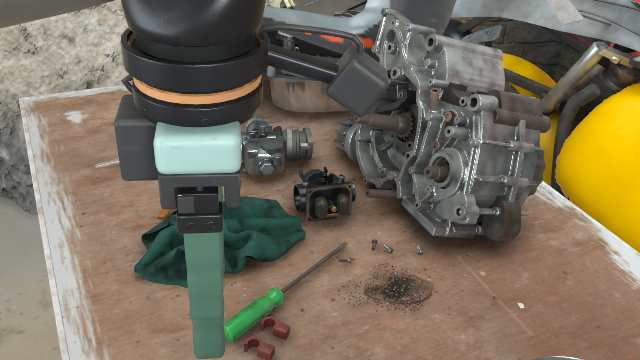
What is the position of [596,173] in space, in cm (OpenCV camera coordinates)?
(50.4, -1.2, 110.7)

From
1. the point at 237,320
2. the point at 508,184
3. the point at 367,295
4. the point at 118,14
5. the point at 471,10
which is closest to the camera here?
the point at 237,320

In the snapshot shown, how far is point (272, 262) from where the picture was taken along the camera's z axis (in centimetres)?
72.0

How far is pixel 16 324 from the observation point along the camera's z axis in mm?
1408

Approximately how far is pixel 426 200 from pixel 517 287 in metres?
0.147

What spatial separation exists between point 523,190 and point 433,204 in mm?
114

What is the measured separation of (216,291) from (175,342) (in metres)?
0.319

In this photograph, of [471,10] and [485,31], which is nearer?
[471,10]

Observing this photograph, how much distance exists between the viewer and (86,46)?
1.643 meters

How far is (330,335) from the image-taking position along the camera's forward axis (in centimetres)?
63.2

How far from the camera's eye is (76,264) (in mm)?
696

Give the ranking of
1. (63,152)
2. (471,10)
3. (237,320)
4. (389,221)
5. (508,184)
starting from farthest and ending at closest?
(471,10)
(63,152)
(389,221)
(508,184)
(237,320)

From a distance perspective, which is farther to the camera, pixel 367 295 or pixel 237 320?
pixel 367 295

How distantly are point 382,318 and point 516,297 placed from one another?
163 mm

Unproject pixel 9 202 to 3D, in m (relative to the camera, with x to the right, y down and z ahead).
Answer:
(-0.911, 0.066, 1.785)

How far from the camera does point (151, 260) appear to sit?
2.283ft

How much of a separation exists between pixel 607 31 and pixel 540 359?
859 mm

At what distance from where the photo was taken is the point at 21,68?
5.441 ft

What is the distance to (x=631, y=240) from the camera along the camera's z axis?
3.379 ft

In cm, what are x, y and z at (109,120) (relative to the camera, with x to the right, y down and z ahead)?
(-33.8, -9.6, 97.7)

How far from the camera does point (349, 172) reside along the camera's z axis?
2.933 ft

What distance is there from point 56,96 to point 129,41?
0.830 metres

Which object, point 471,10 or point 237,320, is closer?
point 237,320
